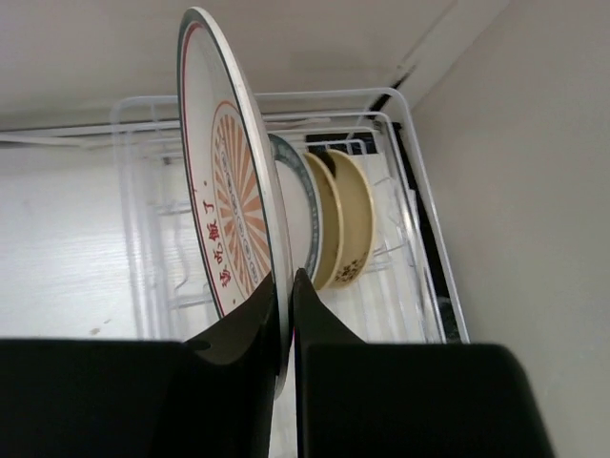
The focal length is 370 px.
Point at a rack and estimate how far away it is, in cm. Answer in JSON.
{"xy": [391, 304], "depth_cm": 49.2}
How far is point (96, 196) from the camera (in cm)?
43.6
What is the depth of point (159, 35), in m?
0.338
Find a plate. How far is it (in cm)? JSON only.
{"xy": [299, 190], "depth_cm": 33.9}
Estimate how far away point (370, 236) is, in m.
0.358
